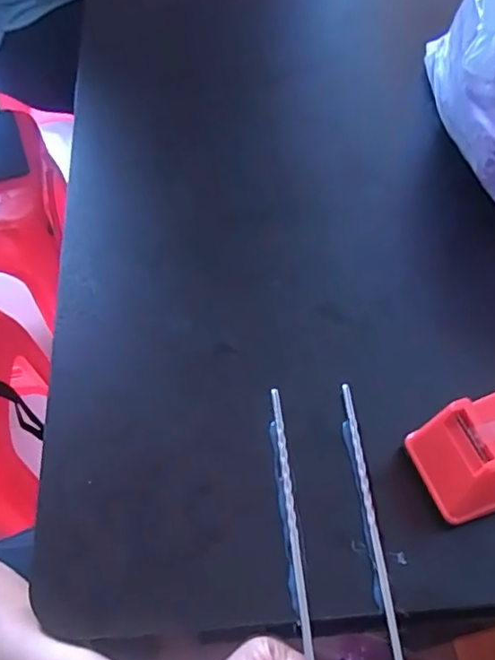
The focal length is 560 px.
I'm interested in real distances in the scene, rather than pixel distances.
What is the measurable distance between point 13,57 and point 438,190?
0.870 meters

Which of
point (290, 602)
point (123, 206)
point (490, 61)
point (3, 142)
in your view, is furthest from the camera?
point (3, 142)

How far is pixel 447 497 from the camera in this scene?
0.322 metres

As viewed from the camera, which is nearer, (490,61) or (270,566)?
(270,566)

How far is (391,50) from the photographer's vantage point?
717 mm

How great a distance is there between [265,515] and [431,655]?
678 mm

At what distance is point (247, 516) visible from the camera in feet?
1.072

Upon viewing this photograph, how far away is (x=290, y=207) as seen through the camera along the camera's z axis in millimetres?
515

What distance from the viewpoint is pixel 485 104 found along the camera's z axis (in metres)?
0.476

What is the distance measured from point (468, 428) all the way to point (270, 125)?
40.1cm

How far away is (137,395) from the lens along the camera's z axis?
37.9cm

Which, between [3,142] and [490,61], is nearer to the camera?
[490,61]

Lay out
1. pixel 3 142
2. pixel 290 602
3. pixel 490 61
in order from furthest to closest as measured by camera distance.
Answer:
pixel 3 142 > pixel 490 61 > pixel 290 602

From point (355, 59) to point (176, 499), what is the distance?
57.9 cm

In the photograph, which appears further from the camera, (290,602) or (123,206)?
(123,206)

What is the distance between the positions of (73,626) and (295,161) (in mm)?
435

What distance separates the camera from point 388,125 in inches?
23.68

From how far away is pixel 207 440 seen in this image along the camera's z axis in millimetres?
361

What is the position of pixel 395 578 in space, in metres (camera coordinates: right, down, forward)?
(0.084, 0.145, 0.310)

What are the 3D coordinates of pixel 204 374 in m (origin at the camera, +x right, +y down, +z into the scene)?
(-0.032, 0.035, 0.392)

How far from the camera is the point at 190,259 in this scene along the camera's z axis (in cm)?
46.1

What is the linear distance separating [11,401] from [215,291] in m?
0.429

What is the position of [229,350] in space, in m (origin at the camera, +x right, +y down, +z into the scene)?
(-0.015, 0.019, 0.406)
